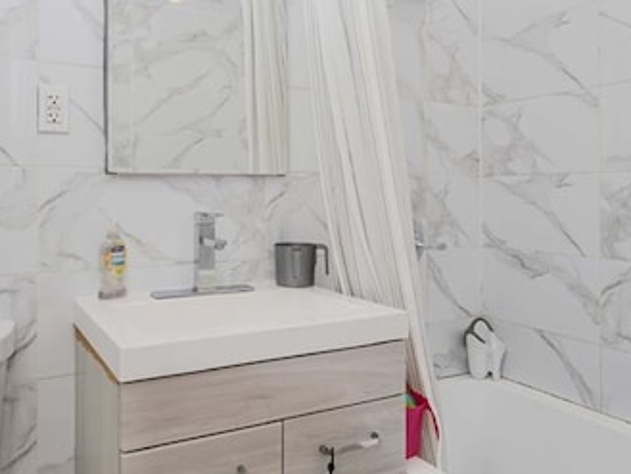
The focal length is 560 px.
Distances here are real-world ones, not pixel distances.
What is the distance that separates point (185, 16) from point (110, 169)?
1.56 feet

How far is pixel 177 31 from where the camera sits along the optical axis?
146 cm

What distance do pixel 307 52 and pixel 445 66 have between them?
2.59ft

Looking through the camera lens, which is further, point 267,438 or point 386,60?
point 386,60

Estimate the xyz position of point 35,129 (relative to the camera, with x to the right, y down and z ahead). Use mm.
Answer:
(-698, -268, 1308)

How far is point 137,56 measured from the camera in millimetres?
1407

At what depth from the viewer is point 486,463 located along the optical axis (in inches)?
79.3

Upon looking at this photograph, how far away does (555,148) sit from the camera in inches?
72.9

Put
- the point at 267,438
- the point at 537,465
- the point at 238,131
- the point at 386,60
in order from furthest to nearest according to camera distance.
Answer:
the point at 537,465
the point at 238,131
the point at 386,60
the point at 267,438

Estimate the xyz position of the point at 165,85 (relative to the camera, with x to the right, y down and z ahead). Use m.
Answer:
(-0.41, -0.42, 1.46)

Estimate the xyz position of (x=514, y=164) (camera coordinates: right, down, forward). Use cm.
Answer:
(68, -26, 198)

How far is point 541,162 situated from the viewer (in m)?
1.89

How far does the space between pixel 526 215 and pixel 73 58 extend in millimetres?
1515

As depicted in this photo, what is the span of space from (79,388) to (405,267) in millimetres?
843

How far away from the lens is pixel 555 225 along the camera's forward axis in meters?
1.88

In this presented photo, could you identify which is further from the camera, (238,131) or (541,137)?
(541,137)

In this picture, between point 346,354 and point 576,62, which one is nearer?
point 346,354

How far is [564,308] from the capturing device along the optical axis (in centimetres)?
188

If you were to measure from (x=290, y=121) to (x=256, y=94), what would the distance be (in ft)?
0.46

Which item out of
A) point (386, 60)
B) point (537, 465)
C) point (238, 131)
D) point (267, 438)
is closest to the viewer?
point (267, 438)

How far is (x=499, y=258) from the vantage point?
207 cm

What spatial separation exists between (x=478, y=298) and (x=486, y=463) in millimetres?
547

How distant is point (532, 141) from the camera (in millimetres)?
1917
